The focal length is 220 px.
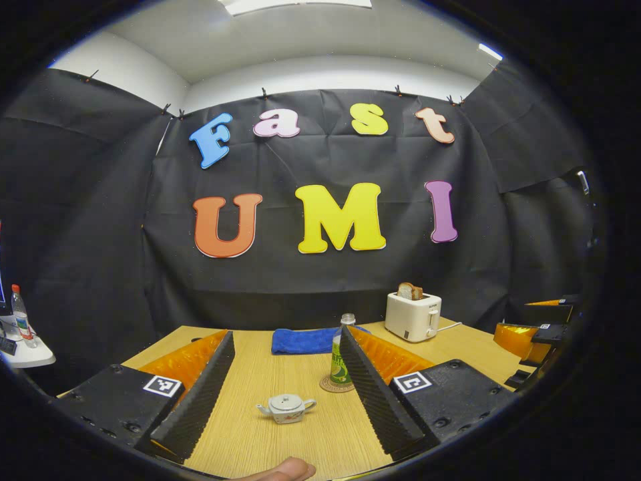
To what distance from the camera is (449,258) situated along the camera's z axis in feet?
2.661

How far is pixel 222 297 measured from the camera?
0.747m

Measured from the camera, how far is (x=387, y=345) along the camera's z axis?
10.9cm

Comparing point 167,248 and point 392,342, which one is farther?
point 167,248

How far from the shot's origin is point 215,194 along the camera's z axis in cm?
83.9

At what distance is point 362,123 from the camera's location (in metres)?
0.895

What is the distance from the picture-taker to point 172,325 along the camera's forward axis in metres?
0.725

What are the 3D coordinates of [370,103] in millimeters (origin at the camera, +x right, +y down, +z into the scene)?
(313, -834, 919)

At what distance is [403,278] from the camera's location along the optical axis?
0.797 meters

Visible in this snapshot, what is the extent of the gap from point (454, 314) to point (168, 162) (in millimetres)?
1624

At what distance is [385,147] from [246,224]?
739 mm

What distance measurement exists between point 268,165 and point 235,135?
295 mm

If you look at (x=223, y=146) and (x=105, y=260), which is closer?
(x=105, y=260)

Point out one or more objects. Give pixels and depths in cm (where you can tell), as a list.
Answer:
- tabletop (284, 441)
- coaster (329, 385): 37.7 cm

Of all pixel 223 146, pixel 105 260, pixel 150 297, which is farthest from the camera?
pixel 223 146

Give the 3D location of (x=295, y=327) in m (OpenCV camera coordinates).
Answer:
(-0.085, 0.380, 0.754)

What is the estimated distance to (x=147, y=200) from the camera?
0.767 metres

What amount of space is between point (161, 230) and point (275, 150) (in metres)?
0.664
